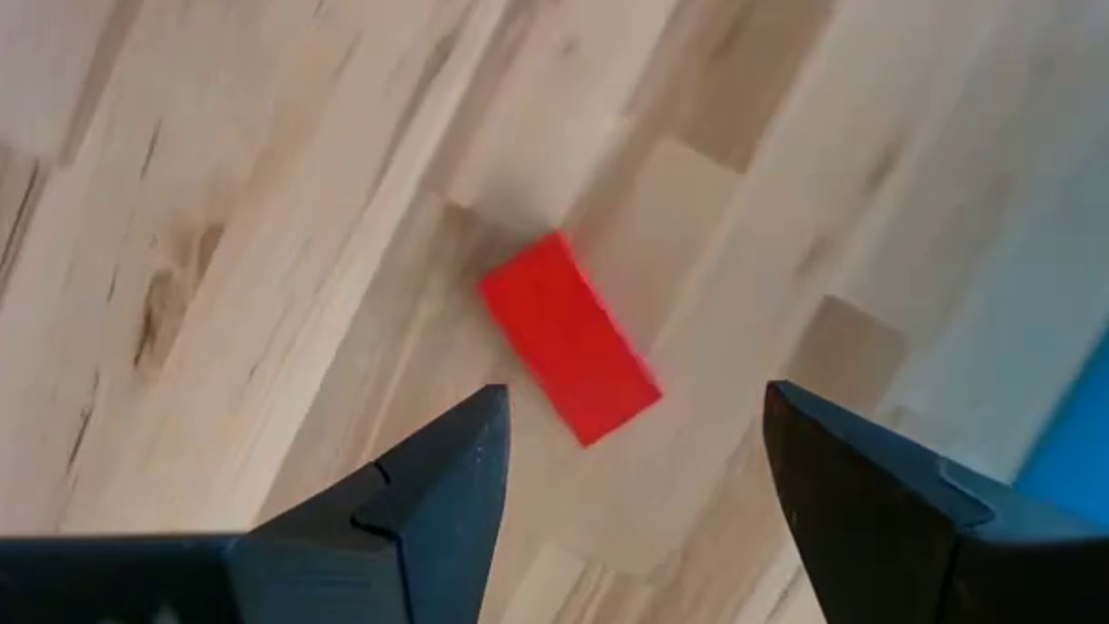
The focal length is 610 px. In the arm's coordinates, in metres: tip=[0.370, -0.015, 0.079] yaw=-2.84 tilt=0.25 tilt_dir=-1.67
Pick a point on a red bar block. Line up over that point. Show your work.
Red bar block: pixel (544, 302)
Going straight down, the gripper lands at: (594, 332)
Gap right in the image ≈ -0.016 m
Gap up in the image ≈ 0.010 m
Image right, in the arm's axes = (cos(yaw), sin(yaw)) = (cos(-2.84), sin(-2.84)) = (-0.955, -0.297)
Image up, in the arm's axes = (-sin(yaw), cos(yaw)) = (0.297, -0.955)
Move = gap right * image right + gap up * image up = -0.016 * (-0.955, -0.297) + 0.010 * (0.297, -0.955) = (0.018, -0.005) m
Goal = tip + move = (0.370, -0.015) + (0.018, -0.005) = (0.388, -0.020) m
Length of the move = sqrt(0.018^2 + (-0.005)^2) = 0.019 m
Lined up before moving (within 0.02 m)? 0.019 < 0.02, so yes
